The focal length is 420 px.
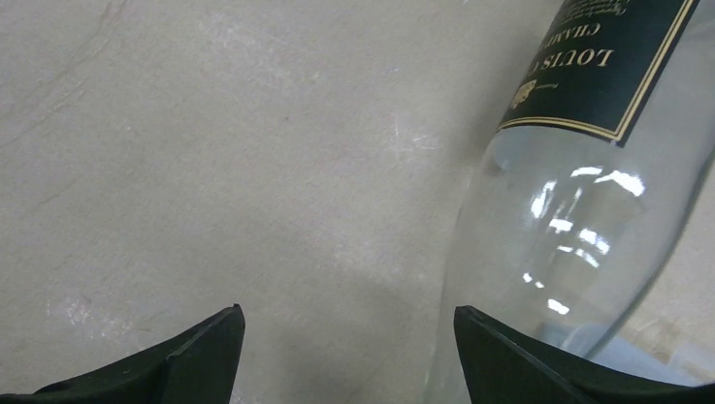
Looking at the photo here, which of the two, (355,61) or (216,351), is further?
(355,61)

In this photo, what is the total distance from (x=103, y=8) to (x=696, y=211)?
0.331 meters

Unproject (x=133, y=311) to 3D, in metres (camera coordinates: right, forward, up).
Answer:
(-0.103, 0.190, -0.050)

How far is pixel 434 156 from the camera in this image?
0.218 m

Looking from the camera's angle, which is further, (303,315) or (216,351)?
(303,315)

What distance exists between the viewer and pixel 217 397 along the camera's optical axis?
0.116m

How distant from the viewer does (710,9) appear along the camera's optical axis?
253 millimetres

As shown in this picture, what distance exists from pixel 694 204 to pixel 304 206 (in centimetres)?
21.7

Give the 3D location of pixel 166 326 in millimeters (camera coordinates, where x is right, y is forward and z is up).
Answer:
(-88, 191, -58)

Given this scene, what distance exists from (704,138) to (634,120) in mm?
139

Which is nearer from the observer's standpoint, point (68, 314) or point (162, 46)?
point (68, 314)

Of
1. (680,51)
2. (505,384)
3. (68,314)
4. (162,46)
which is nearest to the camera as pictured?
(505,384)

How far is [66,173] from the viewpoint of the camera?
19.4 cm

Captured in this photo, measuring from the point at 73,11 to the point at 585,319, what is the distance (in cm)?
29.9

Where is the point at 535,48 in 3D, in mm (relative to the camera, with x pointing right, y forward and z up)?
(98, 234, 85)

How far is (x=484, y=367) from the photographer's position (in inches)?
4.50

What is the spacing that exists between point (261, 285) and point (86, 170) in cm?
9.8

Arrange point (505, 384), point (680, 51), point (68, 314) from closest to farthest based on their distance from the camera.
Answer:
point (505, 384), point (68, 314), point (680, 51)

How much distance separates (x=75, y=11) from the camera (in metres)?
0.204

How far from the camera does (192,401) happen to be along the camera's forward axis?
97 mm

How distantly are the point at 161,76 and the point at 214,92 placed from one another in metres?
0.027

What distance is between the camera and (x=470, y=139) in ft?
0.728

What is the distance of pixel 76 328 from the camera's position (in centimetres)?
18.6
